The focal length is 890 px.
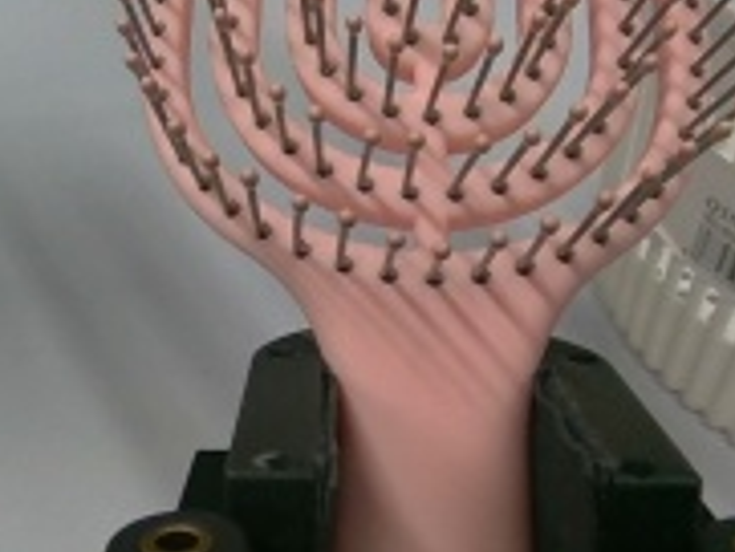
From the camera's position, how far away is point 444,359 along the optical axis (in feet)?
0.264

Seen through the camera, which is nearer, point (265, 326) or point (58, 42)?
point (265, 326)

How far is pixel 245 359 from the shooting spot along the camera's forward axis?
24.2cm

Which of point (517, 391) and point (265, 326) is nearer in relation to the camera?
point (517, 391)

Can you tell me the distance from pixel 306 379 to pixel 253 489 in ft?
0.060

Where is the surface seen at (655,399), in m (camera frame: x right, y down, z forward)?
(0.075, 0.033, 0.232)

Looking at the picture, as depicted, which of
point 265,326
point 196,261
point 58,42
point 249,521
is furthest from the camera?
point 58,42

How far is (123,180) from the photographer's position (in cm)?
30.0

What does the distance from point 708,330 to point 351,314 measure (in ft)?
0.499

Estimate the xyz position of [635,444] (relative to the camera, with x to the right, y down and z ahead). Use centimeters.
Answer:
(2.3, 1.4, 7.5)

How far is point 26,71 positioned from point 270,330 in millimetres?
177

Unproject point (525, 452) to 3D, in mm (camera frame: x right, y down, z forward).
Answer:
(15, 17, 86)

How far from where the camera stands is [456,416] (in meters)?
0.081

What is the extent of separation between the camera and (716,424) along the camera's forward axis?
22.1 cm

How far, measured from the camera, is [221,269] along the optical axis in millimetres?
268

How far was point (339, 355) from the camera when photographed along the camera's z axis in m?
0.083

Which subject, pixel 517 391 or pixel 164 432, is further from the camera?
pixel 164 432

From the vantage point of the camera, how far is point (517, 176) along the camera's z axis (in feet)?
0.271

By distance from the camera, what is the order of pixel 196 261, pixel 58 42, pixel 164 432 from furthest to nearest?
1. pixel 58 42
2. pixel 196 261
3. pixel 164 432

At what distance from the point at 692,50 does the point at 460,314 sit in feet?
0.119

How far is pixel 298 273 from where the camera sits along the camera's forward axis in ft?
0.267

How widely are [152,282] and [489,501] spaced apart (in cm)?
19.7
